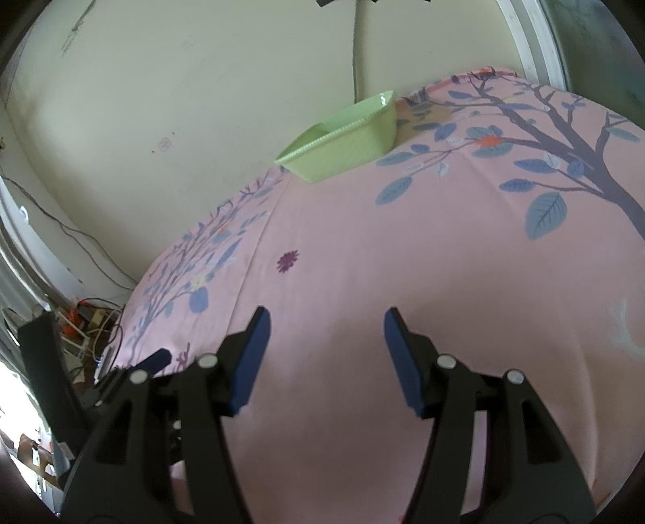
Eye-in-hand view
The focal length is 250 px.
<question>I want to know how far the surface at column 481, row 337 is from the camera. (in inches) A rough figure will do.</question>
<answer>Maybe 4 inches.</answer>
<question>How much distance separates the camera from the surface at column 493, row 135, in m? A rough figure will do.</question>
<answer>That's 0.18 meters.</answer>
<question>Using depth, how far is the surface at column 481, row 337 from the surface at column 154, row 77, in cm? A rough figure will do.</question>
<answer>Looks like 62 centimeters.</answer>
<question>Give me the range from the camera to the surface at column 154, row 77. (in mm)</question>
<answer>The surface at column 154, row 77 sits about 313 millimeters away.</answer>
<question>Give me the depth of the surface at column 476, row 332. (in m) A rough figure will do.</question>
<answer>Its depth is about 0.10 meters.</answer>
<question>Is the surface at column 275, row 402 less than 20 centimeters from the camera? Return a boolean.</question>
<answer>True</answer>
